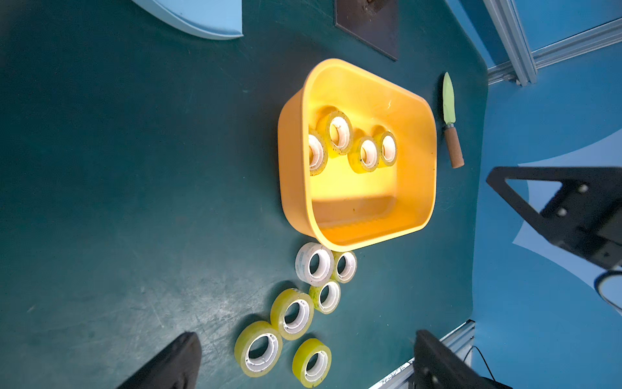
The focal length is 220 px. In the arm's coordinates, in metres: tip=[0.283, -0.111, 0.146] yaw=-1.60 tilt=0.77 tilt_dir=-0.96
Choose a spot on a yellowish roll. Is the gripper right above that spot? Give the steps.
Yellowish roll: at (327, 305)
Where the gripper would land: (218, 261)
Gap right in the image ≈ 0.125 m
Gap up in the image ≈ -0.071 m
Image right, in the arm's axes = (cos(yaw), sin(yaw)) = (cos(-1.60), sin(-1.60)) = (-0.029, -1.000)
Image up, in the arm's axes = (-sin(yaw), cos(yaw)) = (1.000, -0.029)
Move = gap right × image right + gap up × image up = 0.125 × (-0.029, -1.000) + (-0.071) × (1.000, -0.029) = (-0.075, -0.123) m
Goal = tip + move = (0.283, -0.111) + (-0.075, -0.123) = (0.208, -0.234) m
Distance to move = √((-0.075)² + (-0.123)²) = 0.144 m
Lined up (within 0.02 m)? 0.144 ≥ 0.02, so no
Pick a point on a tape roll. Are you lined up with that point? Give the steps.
Tape roll: at (256, 366)
Where the gripper would land: (218, 261)
Gap right in the image ≈ 0.030 m
Gap up in the image ≈ -0.099 m
Image right, in the arm's axes = (cos(yaw), sin(yaw)) = (cos(-1.60), sin(-1.60)) = (-0.029, -1.000)
Image up, in the arm's axes = (-sin(yaw), cos(yaw)) = (1.000, -0.029)
Move = gap right × image right + gap up × image up = 0.030 × (-0.029, -1.000) + (-0.099) × (1.000, -0.029) = (-0.100, -0.027) m
Goal = tip + move = (0.283, -0.111) + (-0.100, -0.027) = (0.183, -0.138) m
Distance to move = √((-0.100)² + (-0.027)²) = 0.104 m
Lined up (within 0.02 m)? 0.104 ≥ 0.02, so no
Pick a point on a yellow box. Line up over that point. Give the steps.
Yellow box: at (353, 209)
Where the gripper would land: (218, 261)
Gap right in the image ≈ 0.180 m
Gap up in the image ≈ 0.038 m
Image right, in the arm's axes = (cos(yaw), sin(yaw)) = (cos(-1.60), sin(-1.60)) = (-0.029, -1.000)
Image up, in the arm's axes = (-sin(yaw), cos(yaw)) = (1.000, -0.029)
Move = gap right × image right + gap up × image up = 0.180 × (-0.029, -1.000) + 0.038 × (1.000, -0.029) = (0.033, -0.181) m
Goal = tip + move = (0.283, -0.111) + (0.033, -0.181) = (0.316, -0.292) m
Distance to move = √(0.033² + (-0.181)²) = 0.184 m
Lined up to begin with (within 0.02 m)? 0.184 ≥ 0.02, so no
